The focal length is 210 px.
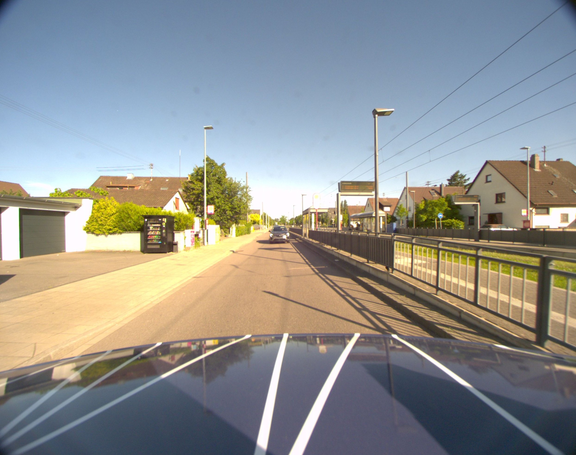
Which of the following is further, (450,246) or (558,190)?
(558,190)

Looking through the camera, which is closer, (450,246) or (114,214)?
(114,214)

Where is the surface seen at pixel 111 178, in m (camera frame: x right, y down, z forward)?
(-31.00, -8.46, 36.73)

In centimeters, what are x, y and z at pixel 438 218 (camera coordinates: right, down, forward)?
(1935, -115, 2745)

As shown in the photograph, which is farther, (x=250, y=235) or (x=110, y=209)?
(x=250, y=235)

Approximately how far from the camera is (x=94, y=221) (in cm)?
1129

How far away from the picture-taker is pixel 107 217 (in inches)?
451

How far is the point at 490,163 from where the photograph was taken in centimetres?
2827

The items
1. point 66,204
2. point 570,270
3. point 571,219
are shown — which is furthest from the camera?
point 571,219

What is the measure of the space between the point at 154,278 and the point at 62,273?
3053mm

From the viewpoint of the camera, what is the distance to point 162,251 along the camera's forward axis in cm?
1069

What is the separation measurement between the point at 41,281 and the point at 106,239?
6.28 meters

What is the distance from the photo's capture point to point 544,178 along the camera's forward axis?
87.5 ft

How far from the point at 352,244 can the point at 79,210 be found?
13.9 meters

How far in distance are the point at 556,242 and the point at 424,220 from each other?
75.0 feet

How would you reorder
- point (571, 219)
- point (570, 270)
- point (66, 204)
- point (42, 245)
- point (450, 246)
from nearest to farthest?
point (570, 270)
point (42, 245)
point (66, 204)
point (450, 246)
point (571, 219)

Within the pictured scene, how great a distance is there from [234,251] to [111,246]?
6659 mm

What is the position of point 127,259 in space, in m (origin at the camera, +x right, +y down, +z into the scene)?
(-7.59, 1.50, 9.85)

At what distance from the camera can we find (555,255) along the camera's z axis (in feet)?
28.3

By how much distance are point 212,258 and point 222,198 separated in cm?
1408

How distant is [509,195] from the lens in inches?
1030

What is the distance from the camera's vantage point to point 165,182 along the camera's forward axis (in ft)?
123

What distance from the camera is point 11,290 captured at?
5178mm
